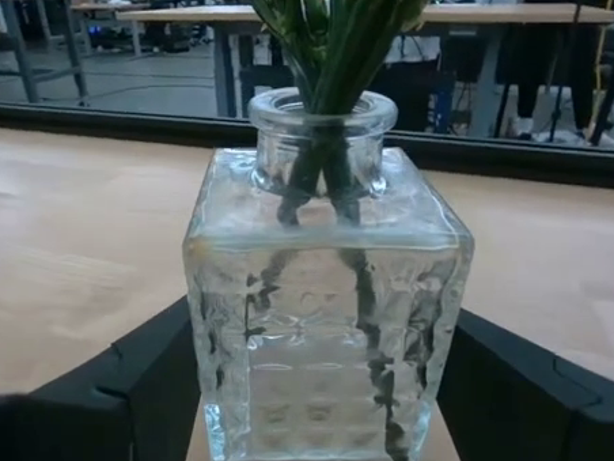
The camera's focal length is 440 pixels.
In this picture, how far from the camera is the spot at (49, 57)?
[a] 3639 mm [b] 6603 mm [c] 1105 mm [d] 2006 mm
a
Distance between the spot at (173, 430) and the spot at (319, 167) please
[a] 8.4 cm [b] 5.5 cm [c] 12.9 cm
b
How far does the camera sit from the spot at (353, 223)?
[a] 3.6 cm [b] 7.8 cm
b
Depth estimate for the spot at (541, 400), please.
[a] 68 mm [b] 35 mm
a
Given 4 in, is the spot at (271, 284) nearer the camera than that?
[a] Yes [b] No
a
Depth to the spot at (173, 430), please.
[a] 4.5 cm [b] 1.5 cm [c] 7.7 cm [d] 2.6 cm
c
